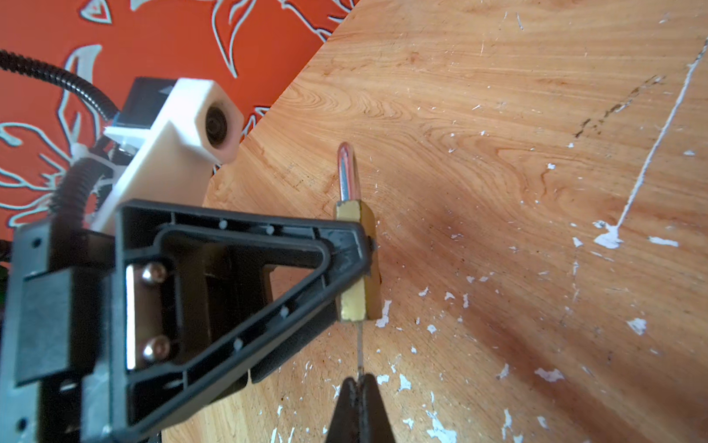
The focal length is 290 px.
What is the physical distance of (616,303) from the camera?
0.142 m

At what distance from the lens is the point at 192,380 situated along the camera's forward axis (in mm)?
84

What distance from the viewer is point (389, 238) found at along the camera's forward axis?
0.247 meters

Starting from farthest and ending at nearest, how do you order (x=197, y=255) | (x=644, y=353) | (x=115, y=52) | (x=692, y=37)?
1. (x=115, y=52)
2. (x=692, y=37)
3. (x=644, y=353)
4. (x=197, y=255)

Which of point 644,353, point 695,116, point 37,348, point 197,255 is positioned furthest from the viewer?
point 695,116

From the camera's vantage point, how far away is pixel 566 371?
0.461 ft

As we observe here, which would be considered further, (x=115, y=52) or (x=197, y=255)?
(x=115, y=52)

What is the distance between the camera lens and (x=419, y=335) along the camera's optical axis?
191 millimetres

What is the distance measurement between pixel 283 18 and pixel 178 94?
54.4 centimetres

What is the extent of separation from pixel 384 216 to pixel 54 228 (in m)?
0.208

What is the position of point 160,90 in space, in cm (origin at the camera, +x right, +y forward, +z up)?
(-9.5, 14.6, 6.0)

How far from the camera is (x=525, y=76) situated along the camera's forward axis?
0.248 meters

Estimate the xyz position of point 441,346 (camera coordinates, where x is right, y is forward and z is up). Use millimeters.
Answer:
(54, 179, -72)

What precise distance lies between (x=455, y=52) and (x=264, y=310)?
336mm

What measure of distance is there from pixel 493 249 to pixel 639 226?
7.3 centimetres

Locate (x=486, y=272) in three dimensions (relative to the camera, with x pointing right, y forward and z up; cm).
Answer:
(8.5, 18.6, -3.0)

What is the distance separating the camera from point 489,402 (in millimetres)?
152

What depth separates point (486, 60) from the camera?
0.286m

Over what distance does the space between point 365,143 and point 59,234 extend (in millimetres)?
278

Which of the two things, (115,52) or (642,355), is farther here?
(115,52)

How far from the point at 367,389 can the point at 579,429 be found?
115mm

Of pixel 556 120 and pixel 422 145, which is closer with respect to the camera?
pixel 556 120

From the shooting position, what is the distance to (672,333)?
0.127 meters
